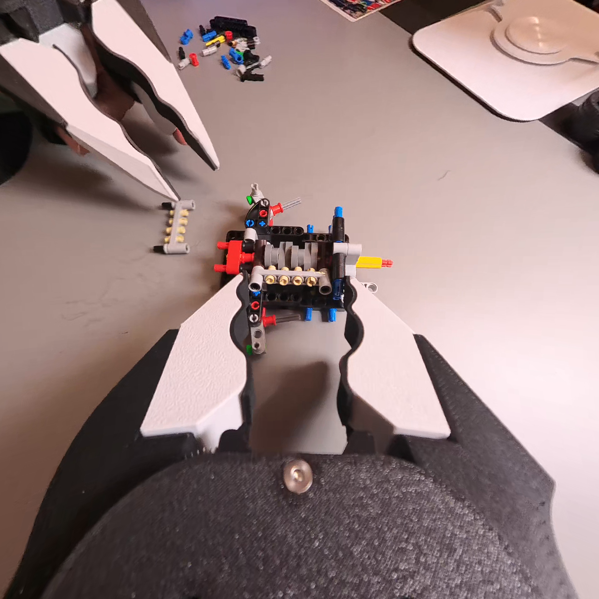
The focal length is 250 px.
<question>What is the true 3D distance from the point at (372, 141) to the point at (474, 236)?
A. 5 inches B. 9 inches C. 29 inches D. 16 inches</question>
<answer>A. 5 inches</answer>
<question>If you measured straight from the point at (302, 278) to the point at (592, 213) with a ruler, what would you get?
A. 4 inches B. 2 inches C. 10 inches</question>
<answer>C. 10 inches</answer>
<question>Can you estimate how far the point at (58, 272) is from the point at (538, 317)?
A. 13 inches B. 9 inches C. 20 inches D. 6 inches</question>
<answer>A. 13 inches</answer>
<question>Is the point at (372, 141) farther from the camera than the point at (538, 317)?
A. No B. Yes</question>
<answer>B. Yes</answer>
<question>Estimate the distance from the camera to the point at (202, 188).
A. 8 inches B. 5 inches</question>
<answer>A. 8 inches</answer>
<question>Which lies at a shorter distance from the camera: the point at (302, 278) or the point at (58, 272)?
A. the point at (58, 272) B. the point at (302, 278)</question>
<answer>B. the point at (302, 278)</answer>
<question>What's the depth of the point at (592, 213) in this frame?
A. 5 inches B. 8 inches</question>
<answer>B. 8 inches</answer>
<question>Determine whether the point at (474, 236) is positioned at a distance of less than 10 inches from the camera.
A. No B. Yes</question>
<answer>B. Yes</answer>
